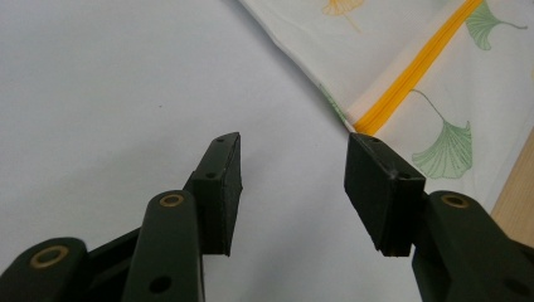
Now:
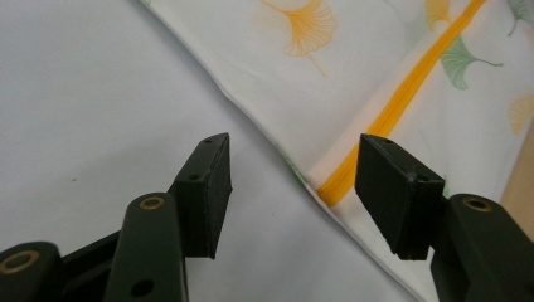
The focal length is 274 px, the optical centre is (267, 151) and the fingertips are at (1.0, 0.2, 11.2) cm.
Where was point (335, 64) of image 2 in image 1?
[368, 23]
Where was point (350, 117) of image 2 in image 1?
[383, 67]
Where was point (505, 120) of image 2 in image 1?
[529, 78]
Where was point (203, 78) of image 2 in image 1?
[255, 31]
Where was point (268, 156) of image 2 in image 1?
[311, 97]
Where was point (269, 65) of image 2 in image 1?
[310, 21]
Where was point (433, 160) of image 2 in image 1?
[456, 112]
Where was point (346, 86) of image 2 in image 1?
[379, 41]
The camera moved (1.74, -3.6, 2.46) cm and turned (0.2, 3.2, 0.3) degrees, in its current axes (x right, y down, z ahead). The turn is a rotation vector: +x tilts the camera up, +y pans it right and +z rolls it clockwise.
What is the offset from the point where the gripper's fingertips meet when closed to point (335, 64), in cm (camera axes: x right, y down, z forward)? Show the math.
Match in image 1: (368, 23)
Lens distortion: small
Corrected for the turn = (368, 23) rotated by (-0.2, -3.2, -0.3) degrees = (350, 26)
Disparity in y = 26 - 64 = -38 px
Pixels from centre = 26 - 151 = -125 px
Depth = (focal length × move down - pixels from centre × move ahead) / disparity = (274 × (-3.6) - (-125) × 2.46) / (-38) = (-986.4 - (-307.5)) / (-38) = -678.9 / (-38) = 17.9 cm
Right of the camera = (x - centre x) × depth / focal length = (335 - 267) × 17.9 / 274 = 4.4 cm
Down from the camera = (y - centre y) × depth / focal length = (64 - 151) × 17.9 / 274 = -5.7 cm
Offset = (right, down, depth) - fingertips = (4.4, -5.7, 17.9) - (1.0, 0.2, 11.2) = (3.4, -5.9, 6.7) cm
If I closed now, would that point be between the fingertips? no
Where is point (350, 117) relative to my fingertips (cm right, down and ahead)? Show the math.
Match in image 1: (383, 67)
Lens distortion: small
Corrected for the turn = (383, 67) rotated by (-0.2, -3.2, -0.3) degrees = (365, 69)
Disparity in y = 69 - 117 = -48 px
Pixels from centre = 69 - 151 = -82 px
Depth = (focal length × move down - pixels from centre × move ahead) / disparity = (274 × (-3.6) - (-82) × 2.46) / (-48) = (-986.4 - (-201.72)) / (-48) = -784.68 / (-48) = 16.3 cm
Right of the camera = (x - centre x) × depth / focal length = (350 - 267) × 16.3 / 274 = 4.9 cm
Down from the camera = (y - centre y) × depth / focal length = (117 - 151) × 16.3 / 274 = -2.0 cm
Offset = (right, down, depth) - fingertips = (4.9, -2.0, 16.3) - (1.0, 0.2, 11.2) = (3.9, -2.2, 5.1) cm
If I closed now, would that point be between the fingertips? no
